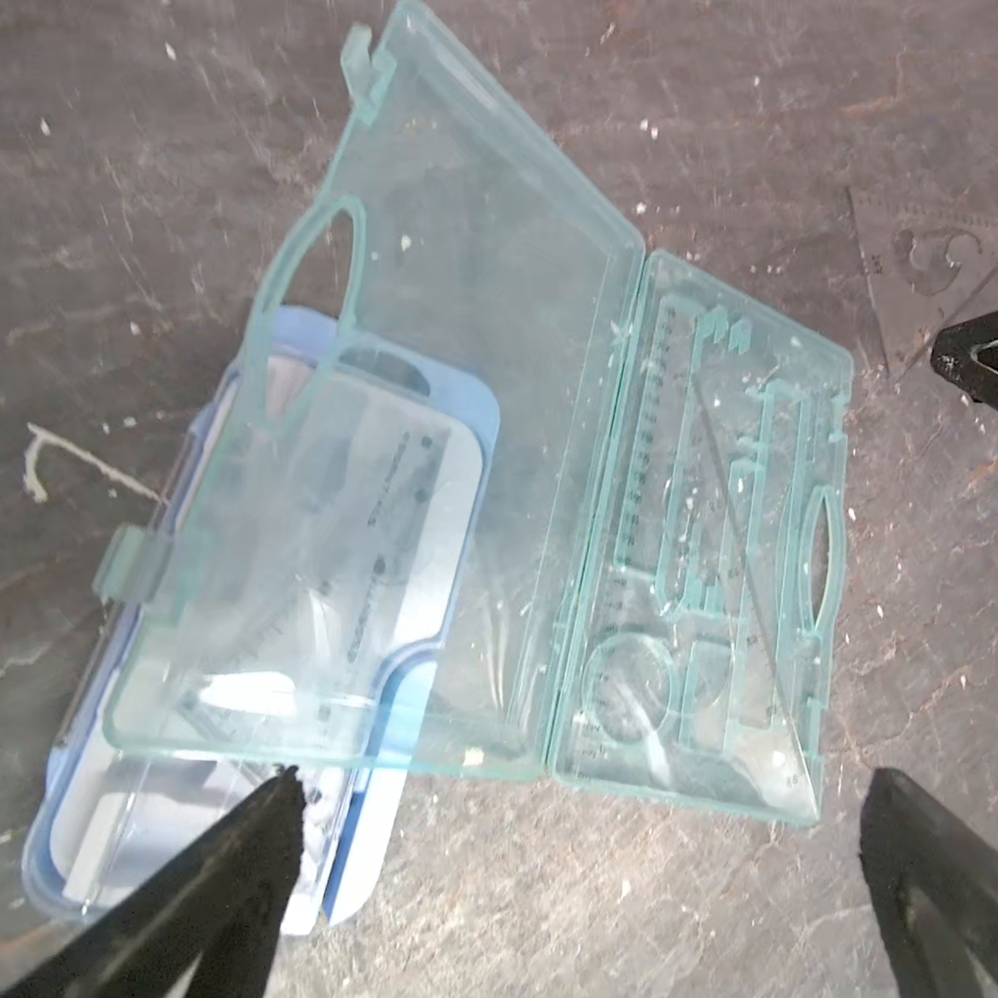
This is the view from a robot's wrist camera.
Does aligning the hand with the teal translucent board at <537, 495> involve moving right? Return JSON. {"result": false}
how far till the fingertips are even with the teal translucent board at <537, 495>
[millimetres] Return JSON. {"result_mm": 177}
